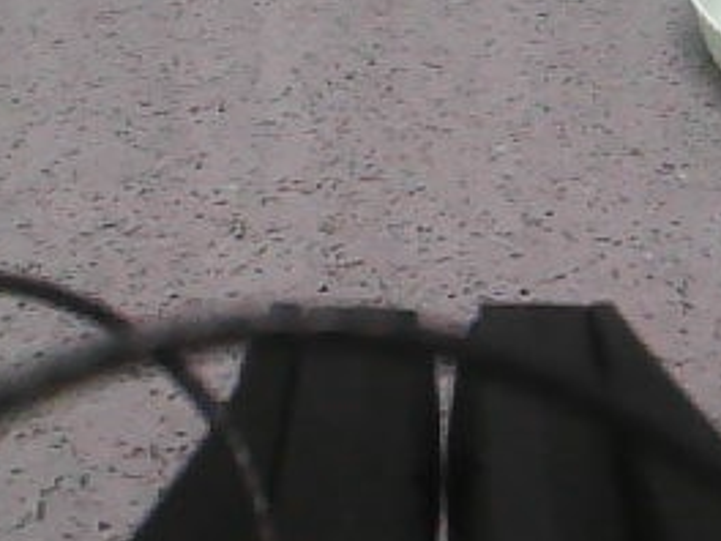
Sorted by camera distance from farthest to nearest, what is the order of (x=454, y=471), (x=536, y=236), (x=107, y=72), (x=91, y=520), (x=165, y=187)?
(x=107, y=72) → (x=165, y=187) → (x=536, y=236) → (x=91, y=520) → (x=454, y=471)

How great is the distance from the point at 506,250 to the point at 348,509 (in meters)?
0.206

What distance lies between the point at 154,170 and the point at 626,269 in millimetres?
116

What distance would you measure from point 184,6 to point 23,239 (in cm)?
13.7

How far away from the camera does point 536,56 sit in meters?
0.376

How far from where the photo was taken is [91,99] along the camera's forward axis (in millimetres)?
360

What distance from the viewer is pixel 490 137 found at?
0.335 metres

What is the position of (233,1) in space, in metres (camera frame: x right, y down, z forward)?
(-0.040, -0.085, 0.419)

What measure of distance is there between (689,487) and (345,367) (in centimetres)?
2.9

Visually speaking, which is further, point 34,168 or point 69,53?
point 69,53

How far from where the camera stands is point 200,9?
41.3 cm

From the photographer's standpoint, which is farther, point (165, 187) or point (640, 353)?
point (165, 187)

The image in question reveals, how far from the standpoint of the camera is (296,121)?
346 millimetres

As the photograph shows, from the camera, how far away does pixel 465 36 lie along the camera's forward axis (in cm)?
39.1

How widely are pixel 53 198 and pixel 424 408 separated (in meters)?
0.231

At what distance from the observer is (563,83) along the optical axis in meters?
0.362

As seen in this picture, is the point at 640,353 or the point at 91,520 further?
the point at 91,520

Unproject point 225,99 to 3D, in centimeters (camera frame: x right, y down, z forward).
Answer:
(-3.6, -4.5, 35.8)

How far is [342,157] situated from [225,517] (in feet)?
0.814

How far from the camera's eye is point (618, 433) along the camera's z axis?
0.095m

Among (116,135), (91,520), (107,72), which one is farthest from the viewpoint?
(107,72)

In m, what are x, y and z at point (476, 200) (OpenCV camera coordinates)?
(0.027, -0.016, 0.309)

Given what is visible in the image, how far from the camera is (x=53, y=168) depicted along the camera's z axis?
0.328 m
